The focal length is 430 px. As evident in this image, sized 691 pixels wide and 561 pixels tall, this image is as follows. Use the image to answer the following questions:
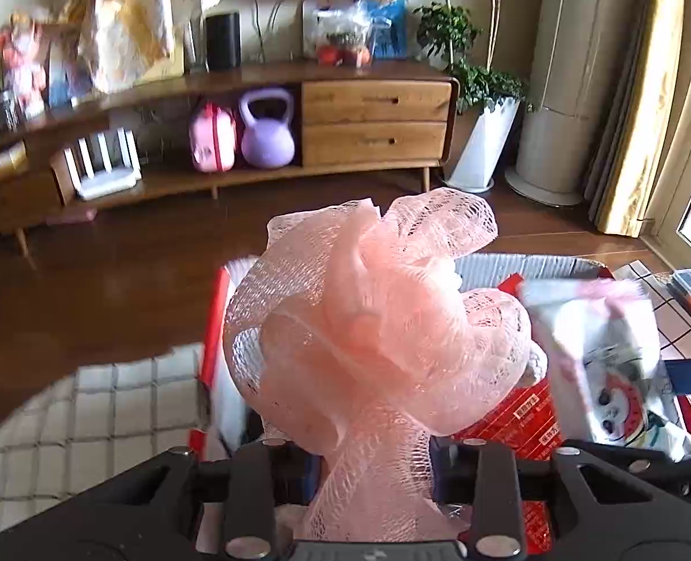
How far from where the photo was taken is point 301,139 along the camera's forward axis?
1319mm

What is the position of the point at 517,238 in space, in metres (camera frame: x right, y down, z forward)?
(0.600, -0.157, 1.413)

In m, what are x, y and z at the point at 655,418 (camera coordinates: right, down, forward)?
(0.142, 0.061, 0.151)

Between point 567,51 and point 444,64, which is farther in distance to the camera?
point 444,64

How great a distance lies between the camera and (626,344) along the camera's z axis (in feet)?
0.54

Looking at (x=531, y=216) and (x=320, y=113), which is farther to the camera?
(x=531, y=216)

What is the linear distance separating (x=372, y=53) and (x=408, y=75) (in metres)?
0.19

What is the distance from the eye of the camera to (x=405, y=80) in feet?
4.11

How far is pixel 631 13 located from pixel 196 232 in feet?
5.64

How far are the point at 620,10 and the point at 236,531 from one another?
1.71 meters

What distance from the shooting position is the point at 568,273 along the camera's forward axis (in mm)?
287

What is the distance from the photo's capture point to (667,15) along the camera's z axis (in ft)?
2.98

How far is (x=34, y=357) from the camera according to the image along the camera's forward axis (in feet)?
3.13

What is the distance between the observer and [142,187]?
52.28 inches

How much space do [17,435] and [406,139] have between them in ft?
4.46

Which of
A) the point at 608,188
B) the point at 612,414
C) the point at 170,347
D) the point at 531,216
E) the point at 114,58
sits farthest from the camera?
the point at 531,216

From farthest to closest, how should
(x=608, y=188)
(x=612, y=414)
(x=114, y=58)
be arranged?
(x=608, y=188), (x=114, y=58), (x=612, y=414)

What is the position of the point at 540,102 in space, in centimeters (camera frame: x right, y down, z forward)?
(73.1, -70.3, 142.2)

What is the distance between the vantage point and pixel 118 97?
1.18 meters

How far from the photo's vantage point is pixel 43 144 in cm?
115.1

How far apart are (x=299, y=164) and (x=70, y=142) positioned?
0.82 metres

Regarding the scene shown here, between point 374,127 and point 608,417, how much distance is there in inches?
51.49
